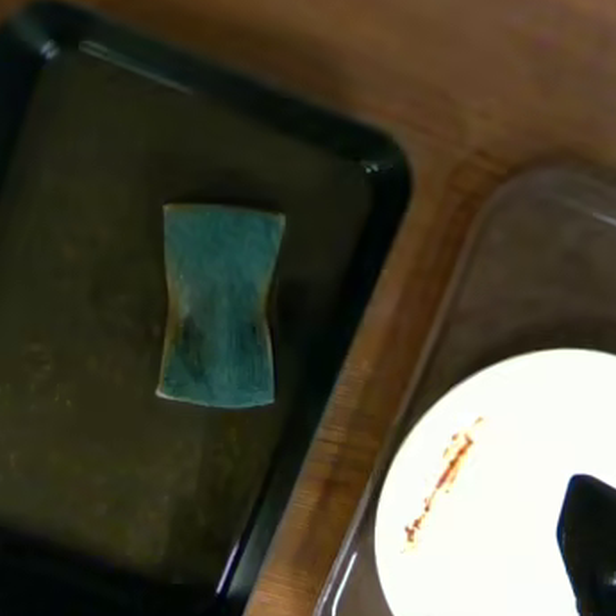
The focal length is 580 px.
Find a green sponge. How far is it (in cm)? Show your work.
Location: (220, 240)
Edges: (213, 405), (225, 207)
Span in pixels = sqrt((225 - 213)**2 + (405 - 207)**2) = 198 px
Actual span ~ 9.1 cm
Distance = focal length * actual span / span in pixels = 580 * 9.1 / 198 = 26.7 cm
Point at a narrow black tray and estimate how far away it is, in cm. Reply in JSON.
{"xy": [138, 482], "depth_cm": 29.8}
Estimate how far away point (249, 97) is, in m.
0.267
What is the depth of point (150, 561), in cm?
30.4
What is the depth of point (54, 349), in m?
0.288
